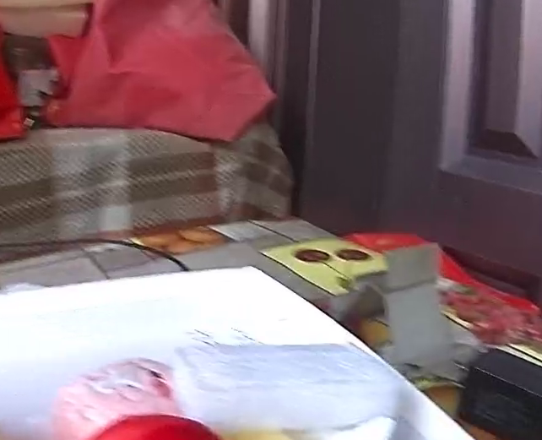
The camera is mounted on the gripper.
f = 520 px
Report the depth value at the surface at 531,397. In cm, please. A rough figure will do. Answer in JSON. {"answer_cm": 25}
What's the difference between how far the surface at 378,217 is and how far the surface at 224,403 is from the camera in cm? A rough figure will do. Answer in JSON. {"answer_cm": 73}
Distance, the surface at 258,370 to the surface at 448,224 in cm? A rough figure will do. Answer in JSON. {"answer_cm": 66}
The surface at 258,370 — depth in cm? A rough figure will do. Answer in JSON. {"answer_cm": 20}
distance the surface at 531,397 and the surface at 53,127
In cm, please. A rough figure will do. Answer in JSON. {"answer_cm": 66}
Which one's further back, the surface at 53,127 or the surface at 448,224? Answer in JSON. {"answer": "surface at 448,224"}
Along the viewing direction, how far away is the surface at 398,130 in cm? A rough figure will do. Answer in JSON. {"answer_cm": 86}
